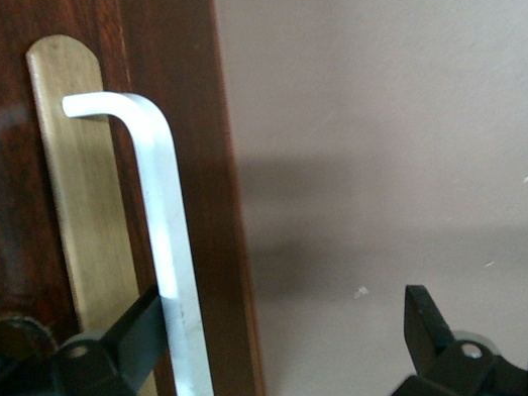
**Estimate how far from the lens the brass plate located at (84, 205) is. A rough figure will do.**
about 143 millimetres

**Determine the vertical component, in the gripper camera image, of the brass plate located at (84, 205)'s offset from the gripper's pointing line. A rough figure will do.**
up 47 millimetres

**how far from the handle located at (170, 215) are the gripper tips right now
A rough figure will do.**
about 65 millimetres

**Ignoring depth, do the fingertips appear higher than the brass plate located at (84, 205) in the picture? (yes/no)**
no

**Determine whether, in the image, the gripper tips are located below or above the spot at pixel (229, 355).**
above

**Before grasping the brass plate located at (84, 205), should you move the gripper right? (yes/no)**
no

